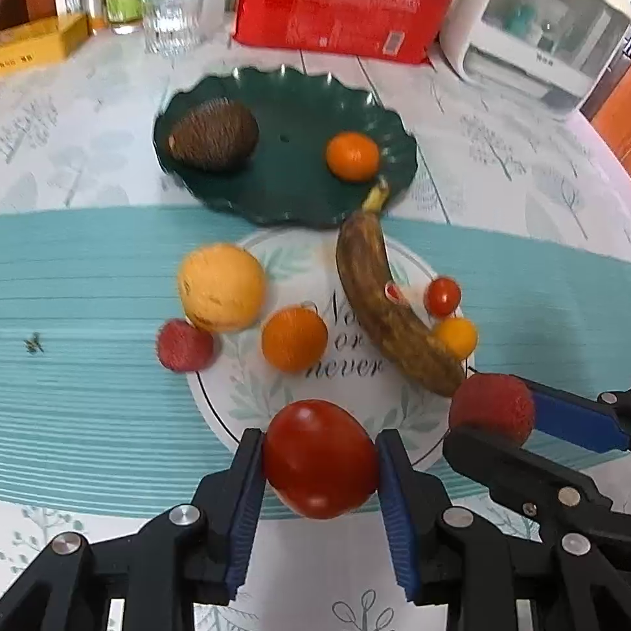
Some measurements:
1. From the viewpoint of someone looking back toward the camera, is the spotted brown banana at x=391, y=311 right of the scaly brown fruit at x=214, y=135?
no
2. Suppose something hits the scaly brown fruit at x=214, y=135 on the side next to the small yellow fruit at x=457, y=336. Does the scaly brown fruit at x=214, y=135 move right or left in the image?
left
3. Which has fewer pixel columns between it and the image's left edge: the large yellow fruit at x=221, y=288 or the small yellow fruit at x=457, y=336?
the large yellow fruit
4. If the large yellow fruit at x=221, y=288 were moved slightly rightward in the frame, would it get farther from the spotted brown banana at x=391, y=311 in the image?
no
